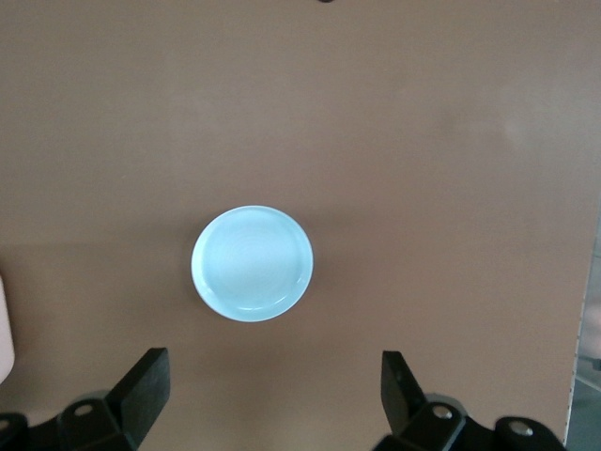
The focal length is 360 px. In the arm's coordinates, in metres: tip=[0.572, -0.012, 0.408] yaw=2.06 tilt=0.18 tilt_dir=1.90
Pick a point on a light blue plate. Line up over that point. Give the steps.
Light blue plate: pixel (254, 254)
Where the gripper would land: (247, 228)
Error right in the picture ≈ 0.009 m
Error up in the picture ≈ -0.041 m
Picture right, in the arm's axes = (cos(yaw), sin(yaw)) = (cos(2.06), sin(2.06)) = (-0.470, 0.883)
Picture up, in the arm's axes = (-sin(yaw), cos(yaw)) = (-0.883, -0.470)
Move = error right · picture right + error up · picture up = 0.009 · (-0.470, 0.883) + (-0.041) · (-0.883, -0.470) = (0.032, 0.027) m
Goal = tip + move = (0.572, -0.012) + (0.032, 0.027) = (0.604, 0.015) m
Length of the move = √(0.032² + 0.027²) = 0.042 m
Lined up already (within 0.02 m)? 0.042 ≥ 0.02, so no
